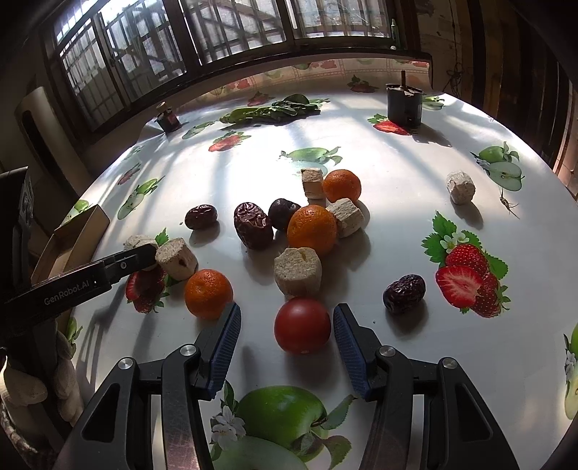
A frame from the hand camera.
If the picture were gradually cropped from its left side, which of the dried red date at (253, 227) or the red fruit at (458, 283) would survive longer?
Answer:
the red fruit
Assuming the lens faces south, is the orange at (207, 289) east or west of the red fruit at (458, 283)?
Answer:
east
